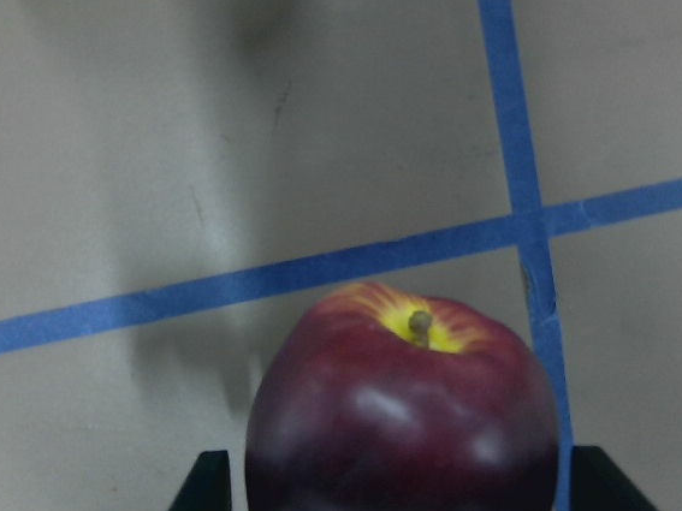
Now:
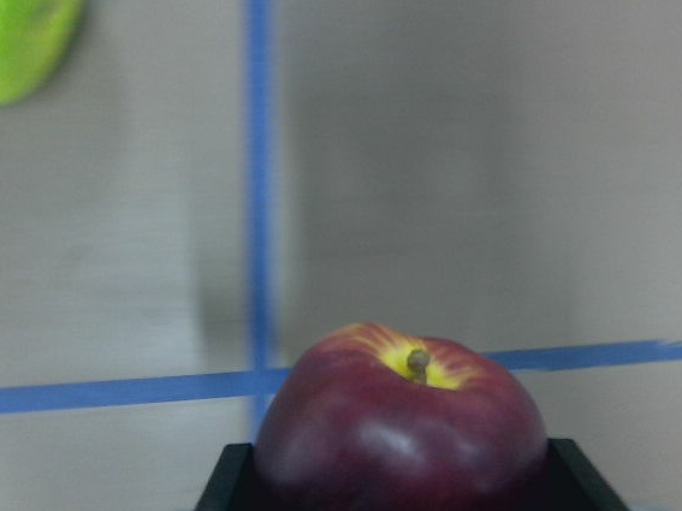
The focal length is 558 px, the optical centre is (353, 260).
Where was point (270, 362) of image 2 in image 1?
[533, 201]
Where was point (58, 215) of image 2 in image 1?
[265, 49]
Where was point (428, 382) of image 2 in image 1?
moved
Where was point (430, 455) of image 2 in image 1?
moved
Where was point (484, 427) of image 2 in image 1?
moved
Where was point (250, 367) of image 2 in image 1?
[509, 210]
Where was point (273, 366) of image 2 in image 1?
[538, 205]
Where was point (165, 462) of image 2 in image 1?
hidden
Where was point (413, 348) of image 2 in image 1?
moved
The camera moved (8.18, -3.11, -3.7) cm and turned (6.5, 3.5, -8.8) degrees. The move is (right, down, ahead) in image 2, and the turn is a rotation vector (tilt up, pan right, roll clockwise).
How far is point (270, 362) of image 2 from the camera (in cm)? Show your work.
Same point in image 1: (533, 201)
Lens distortion: small
Corrected for the turn = (533, 201) rotated by (-6.5, -3.5, 8.8) degrees = (498, 290)
Parallax in x = 498 - 270 = 228 px
Pixels from centre = 498 - 353 = 145 px
Depth = (focal length * move right - pixels from centre * move ahead) / parallax = (558 * 8.18 - 145 * (-3.7)) / 228 = (4564.44 - (-536.5)) / 228 = 5100.94 / 228 = 22.4 cm
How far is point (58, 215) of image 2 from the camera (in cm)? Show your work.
Same point in image 1: (265, 49)
Lens distortion: small
Corrected for the turn = (265, 49) rotated by (-6.5, -3.5, 8.8) degrees = (262, 104)
Parallax in x = 262 - 58 = 204 px
Pixels from centre = 262 - 353 = -91 px
Depth = (focal length * move right - pixels from centre * move ahead) / parallax = (558 * 8.18 - (-91) * (-3.7)) / 204 = (4564.44 - 336.7) / 204 = 4227.74 / 204 = 20.7 cm
